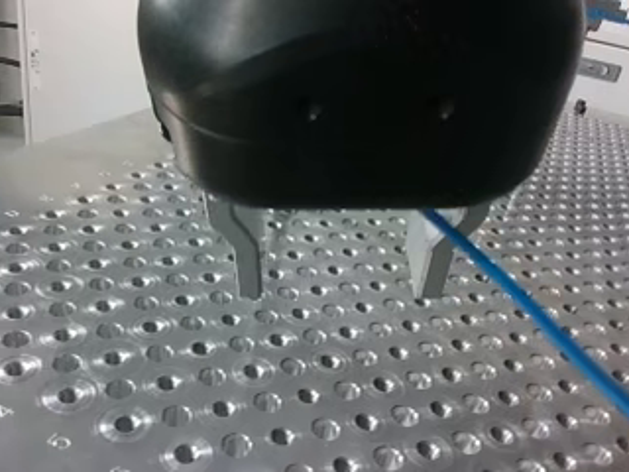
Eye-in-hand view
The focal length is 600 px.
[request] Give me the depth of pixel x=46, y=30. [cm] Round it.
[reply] approximately 149 cm
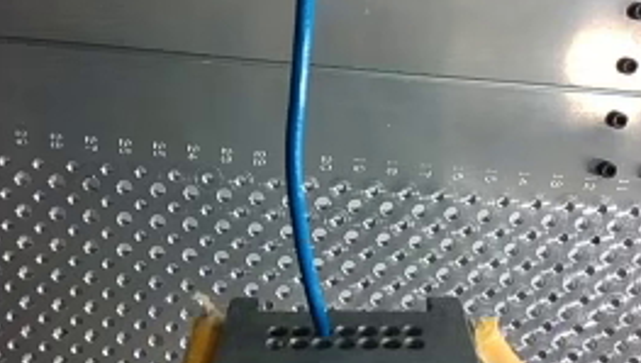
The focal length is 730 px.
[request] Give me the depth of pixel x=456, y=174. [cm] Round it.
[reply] approximately 44 cm
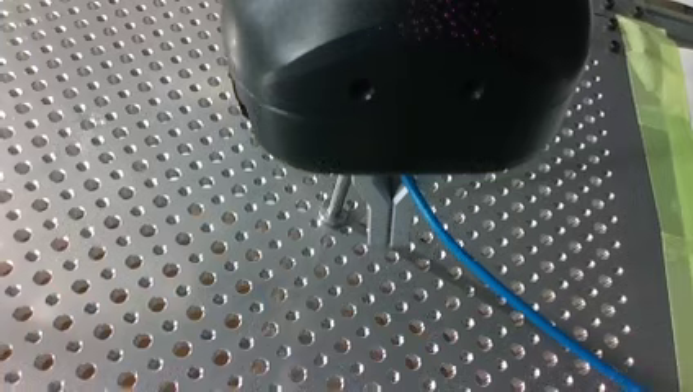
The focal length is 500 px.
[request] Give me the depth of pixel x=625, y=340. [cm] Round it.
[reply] approximately 30 cm
